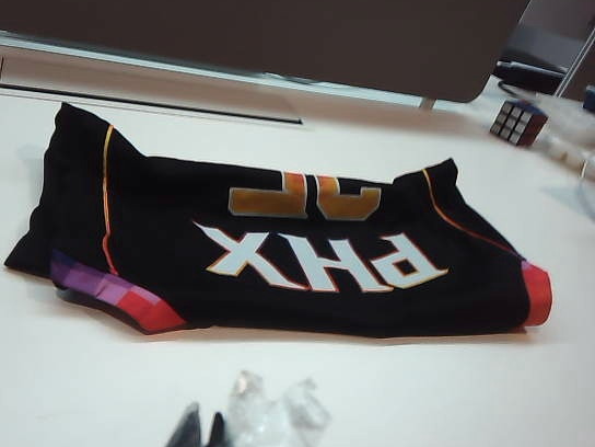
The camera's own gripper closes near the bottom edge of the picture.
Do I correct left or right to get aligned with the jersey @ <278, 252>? Easy: right.
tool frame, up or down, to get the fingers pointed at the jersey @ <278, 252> You'd move down.
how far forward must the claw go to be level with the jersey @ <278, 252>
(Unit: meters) About 0.274 meters along the axis.
